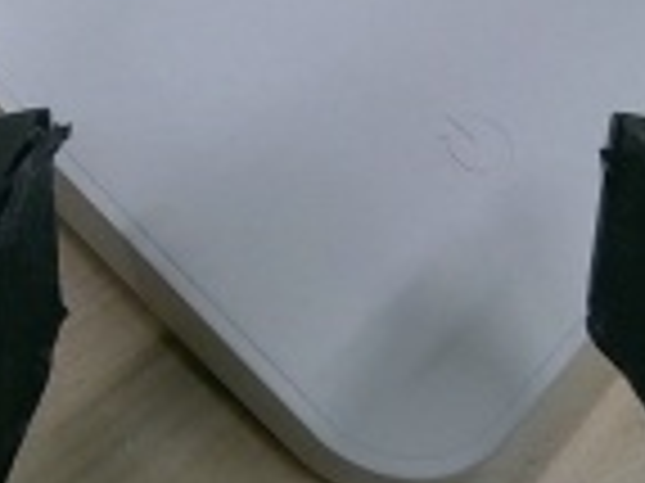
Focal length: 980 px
- Which object lies further away from the lens, point <611, 2> or point <489, 345>? Reply in plain English.
- Point <611, 2>, I'd say.
- In terms of distance to the camera, which is greater: point <493, 196> or point <629, 322>? Reply in plain English.
- The farther one is point <493, 196>.
- Find the real distance, not the image one, between point <566, 246> and point <642, 476>. Use inches. Roughly is fine. Reply in plain English.
- About 1 in apart.
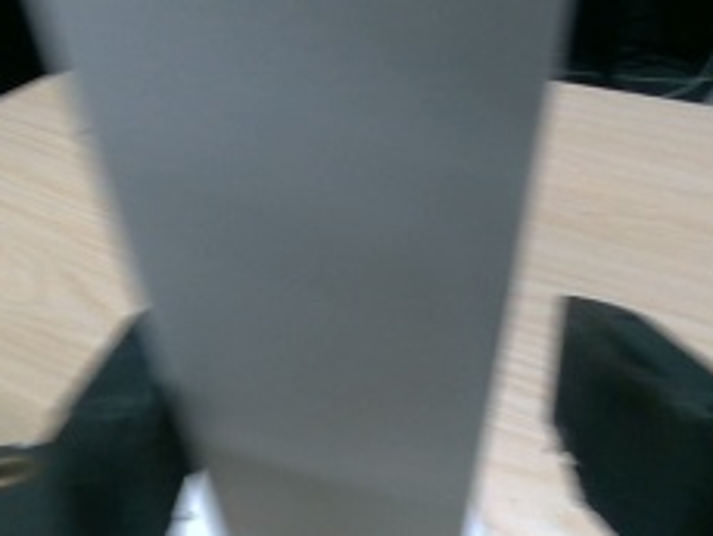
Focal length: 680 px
- Which object lies further away from the lens, point <418, 419> or point <203, 534>? Reply in plain English.
- Point <203, 534>, I'd say.
- In terms of distance to the camera, which is greater: point <378, 338> or point <652, 216>? Reply in plain English.
- The farther one is point <652, 216>.
- Find the real distance, not the image one, between point <207, 375> and point <652, 216>. Use inches. Roughly is fine. Reply in plain English.
- About 14 in apart.
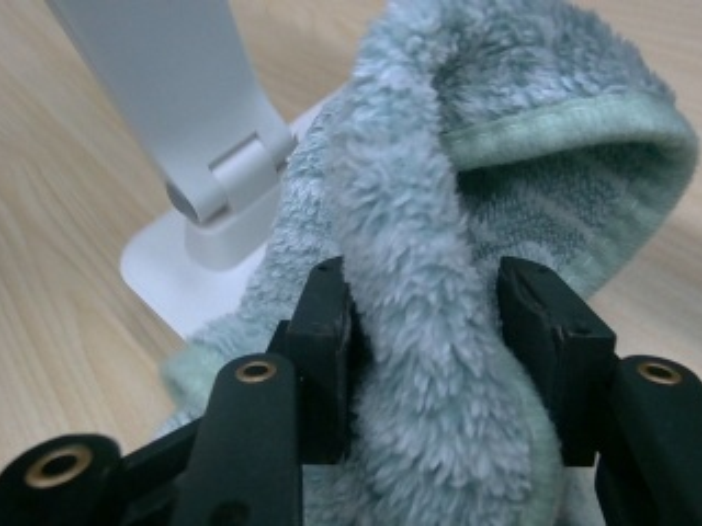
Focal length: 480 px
- Which object lies further away from the lens, point <117, 362> or point <380, 389>? Reply in plain English.
- Point <117, 362>, I'd say.
- In terms of distance to the camera, which is greater: point <18, 441> or point <371, 481>? Reply in plain English.
- The farther one is point <18, 441>.
- Find the real distance, not the image one, between point <117, 362> and point <371, 481>. Use inches. Roughly is fine. Reply in plain English.
- About 4 in apart.
